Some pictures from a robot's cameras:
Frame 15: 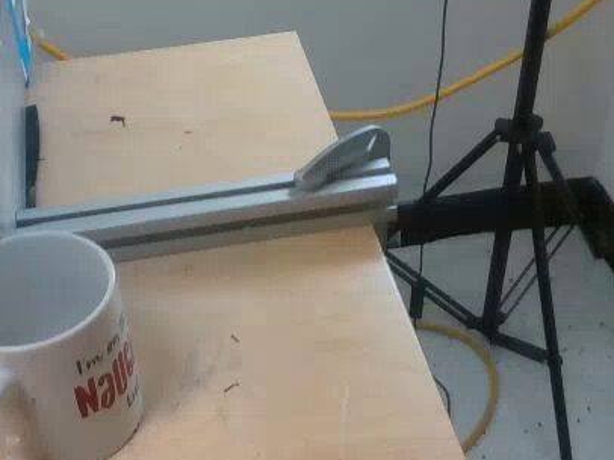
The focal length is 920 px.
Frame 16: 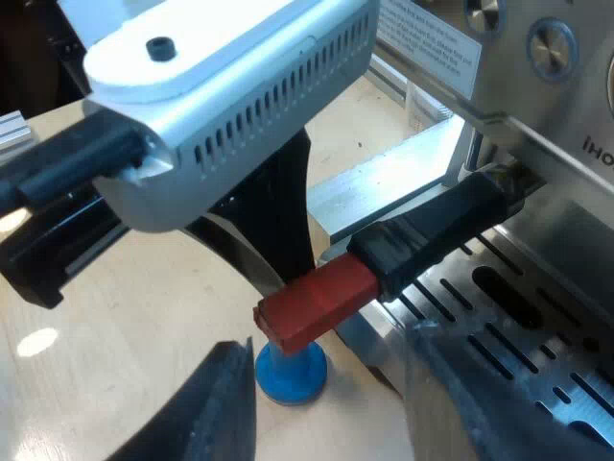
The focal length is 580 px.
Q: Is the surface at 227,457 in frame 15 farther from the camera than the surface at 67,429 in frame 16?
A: yep
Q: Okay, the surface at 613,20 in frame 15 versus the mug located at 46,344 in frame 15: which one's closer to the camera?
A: the mug located at 46,344 in frame 15
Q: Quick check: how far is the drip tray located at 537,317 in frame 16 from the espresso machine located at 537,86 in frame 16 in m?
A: 0.21 m
